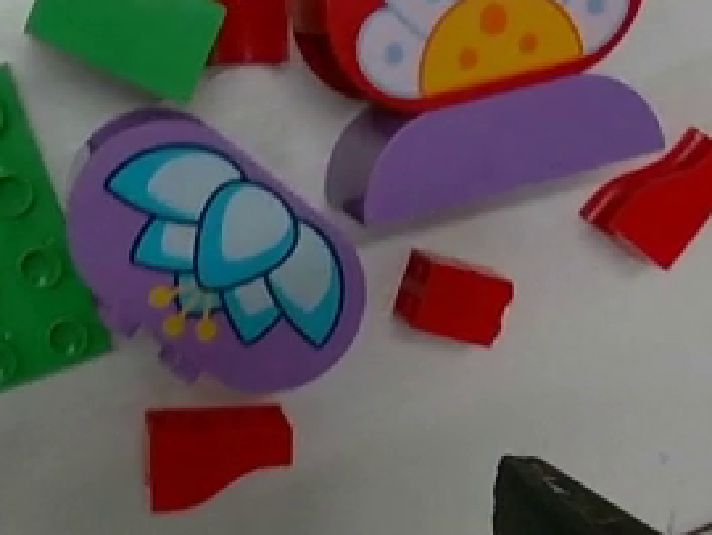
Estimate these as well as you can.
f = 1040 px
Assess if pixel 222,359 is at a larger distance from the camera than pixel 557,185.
no
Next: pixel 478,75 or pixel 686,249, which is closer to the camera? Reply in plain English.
That would be pixel 478,75.
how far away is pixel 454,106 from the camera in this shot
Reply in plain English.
20.5 cm.
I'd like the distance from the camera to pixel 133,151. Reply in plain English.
Pixel 133,151 sits about 19.1 cm away.
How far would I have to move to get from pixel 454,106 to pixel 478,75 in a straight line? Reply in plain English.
My estimate is 0.7 cm.
